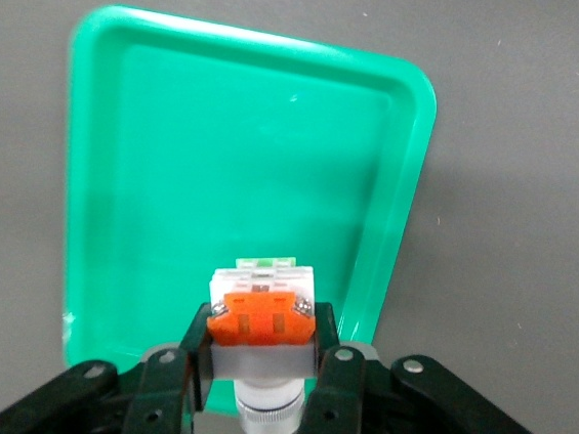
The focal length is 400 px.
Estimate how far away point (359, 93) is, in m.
0.310
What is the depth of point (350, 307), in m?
0.349
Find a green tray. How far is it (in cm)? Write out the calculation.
Position in the image: (225, 142)
Edges: (68, 186), (412, 197)
Size in the image = sqrt((412 - 68)^2 + (197 - 186)^2) = 344 px
Physical size ≈ 26.8 cm
Depth = focal length * physical size / size in the image = 400 * 26.8 / 344 = 31.2 cm
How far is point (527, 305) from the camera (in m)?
0.357
